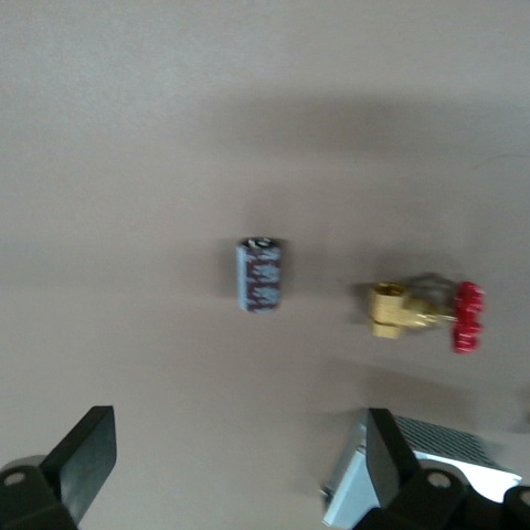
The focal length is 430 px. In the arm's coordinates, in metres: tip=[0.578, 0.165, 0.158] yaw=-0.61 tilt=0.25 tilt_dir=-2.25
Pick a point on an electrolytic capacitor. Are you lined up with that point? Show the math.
Electrolytic capacitor: at (257, 253)
Where the gripper would land: (255, 293)
Offset right in the picture ~ 0.002 m
Offset up in the picture ~ 0.028 m
Picture right, in the arm's axes = (cos(yaw), sin(yaw)) = (cos(-0.61), sin(-0.61)) = (0.820, -0.573)
Picture up, in the arm's axes = (-sin(yaw), cos(yaw)) = (0.573, 0.820)
Move = offset right * picture right + offset up * picture up = 0.002 * (0.820, -0.573) + 0.028 * (0.573, 0.820) = (0.018, 0.022) m
Goal = tip + move = (0.578, 0.165) + (0.018, 0.022) = (0.596, 0.187) m
Length of the move = sqrt(0.018**2 + 0.022**2) = 0.028 m
Lined up (within 0.02 m)? 0.028 >= 0.02, so no
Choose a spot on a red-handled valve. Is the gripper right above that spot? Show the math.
Red-handled valve: at (470, 297)
Where the gripper would land: (255, 293)
Offset right in the picture ~ 0.145 m
Offset up in the picture ~ -0.001 m
Picture right, in the arm's axes = (cos(yaw), sin(yaw)) = (cos(-0.61), sin(-0.61)) = (0.820, -0.573)
Picture up, in the arm's axes = (-sin(yaw), cos(yaw)) = (0.573, 0.820)
Move = offset right * picture right + offset up * picture up = 0.145 * (0.820, -0.573) + (-0.001) * (0.573, 0.820) = (0.118, -0.084) m
Goal = tip + move = (0.578, 0.165) + (0.118, -0.084) = (0.696, 0.081) m
Length of the move = sqrt(0.118**2 + (-0.084)**2) = 0.145 m
Lined up (within 0.02 m)? 0.145 >= 0.02, so no
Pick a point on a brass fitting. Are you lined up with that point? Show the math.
Brass fitting: at (394, 311)
Where the gripper would land: (255, 293)
Offset right in the picture ~ 0.098 m
Offset up in the picture ~ -0.017 m
Picture right, in the arm's axes = (cos(yaw), sin(yaw)) = (cos(-0.61), sin(-0.61)) = (0.820, -0.573)
Picture up, in the arm's axes = (-sin(yaw), cos(yaw)) = (0.573, 0.820)
Move = offset right * picture right + offset up * picture up = 0.098 * (0.820, -0.573) + (-0.017) * (0.573, 0.820) = (0.071, -0.070) m
Goal = tip + move = (0.578, 0.165) + (0.071, -0.070) = (0.649, 0.095) m
Length of the move = sqrt(0.071**2 + (-0.070)**2) = 0.100 m
Lined up (within 0.02 m)? 0.100 >= 0.02, so no
